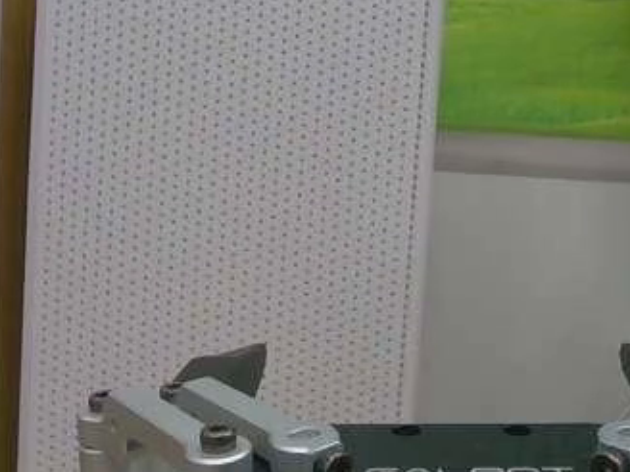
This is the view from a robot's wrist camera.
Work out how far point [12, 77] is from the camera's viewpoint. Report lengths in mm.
1131 mm from the camera.
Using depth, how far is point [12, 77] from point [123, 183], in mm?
The distance is about 241 mm.
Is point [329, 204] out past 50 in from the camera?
nope
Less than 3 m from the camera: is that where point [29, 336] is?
yep
